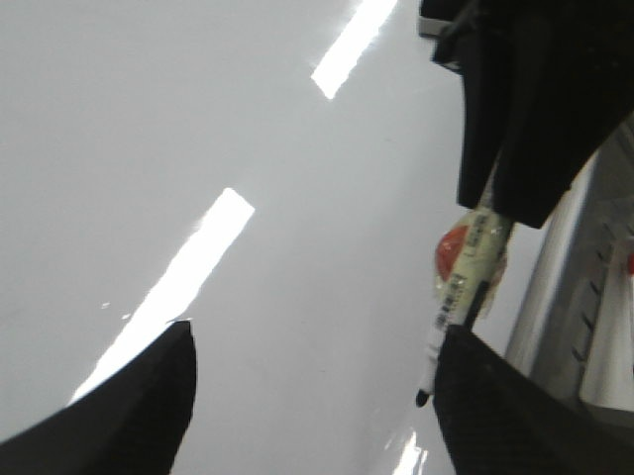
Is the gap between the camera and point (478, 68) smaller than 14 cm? No
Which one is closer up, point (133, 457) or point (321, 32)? That would be point (133, 457).
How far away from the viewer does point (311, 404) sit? About 29.8 cm.
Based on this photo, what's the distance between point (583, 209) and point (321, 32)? About 31.1 cm.
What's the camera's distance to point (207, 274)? Close to 34.6 cm.
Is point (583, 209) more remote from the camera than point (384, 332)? Yes
